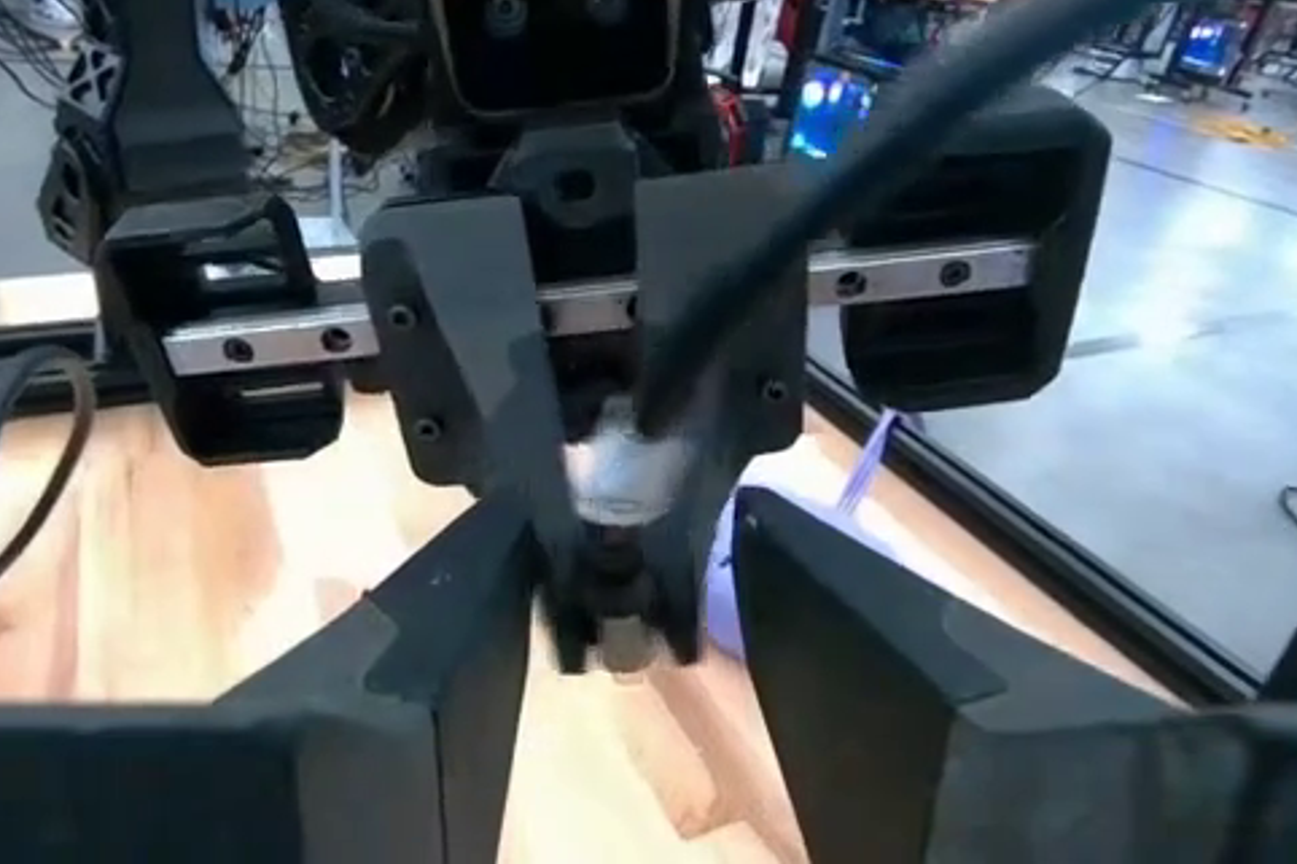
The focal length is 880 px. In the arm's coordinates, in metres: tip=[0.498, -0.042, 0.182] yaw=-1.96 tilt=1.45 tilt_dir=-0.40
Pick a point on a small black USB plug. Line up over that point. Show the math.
Small black USB plug: at (612, 609)
Where the gripper would land: (636, 522)
Gap right in the image ≈ -0.004 m
Gap up in the image ≈ -0.009 m
Image right, in the arm's axes = (cos(yaw), sin(yaw)) = (cos(-1.96), sin(-1.96)) = (-0.379, -0.925)
Image up, in the arm's axes = (-sin(yaw), cos(yaw)) = (0.925, -0.379)
Move = gap right * image right + gap up * image up = -0.004 * (-0.379, -0.925) + (-0.009) * (0.925, -0.379) = (-0.007, 0.007) m
Goal = tip + move = (0.498, -0.042) + (-0.007, 0.007) = (0.491, -0.035) m
Distance to move = sqrt((-0.007)^2 + 0.007^2) = 0.010 m
Lined up before moving (within 0.02 m)? 0.010 < 0.02, so yes
